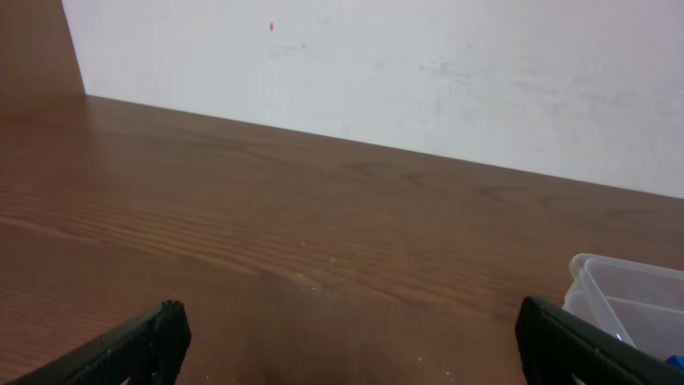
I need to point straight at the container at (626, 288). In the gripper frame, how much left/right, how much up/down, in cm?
20.9 centimeters to the right, 10.3 centimeters down
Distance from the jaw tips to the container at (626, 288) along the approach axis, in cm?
12.7 centimeters
